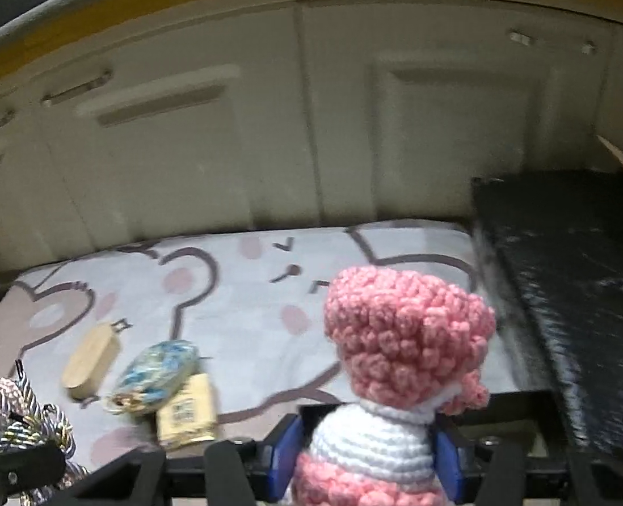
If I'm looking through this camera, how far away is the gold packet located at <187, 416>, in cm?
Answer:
33cm.
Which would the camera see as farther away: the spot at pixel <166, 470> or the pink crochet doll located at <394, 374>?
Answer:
The pink crochet doll located at <394, 374>.
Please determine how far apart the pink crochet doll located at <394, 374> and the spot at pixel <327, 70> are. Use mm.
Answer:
385mm.
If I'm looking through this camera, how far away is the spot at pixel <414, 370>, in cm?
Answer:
11cm.
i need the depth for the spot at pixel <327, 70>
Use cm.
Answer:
42cm.
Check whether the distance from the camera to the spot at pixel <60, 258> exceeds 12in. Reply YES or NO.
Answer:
YES.
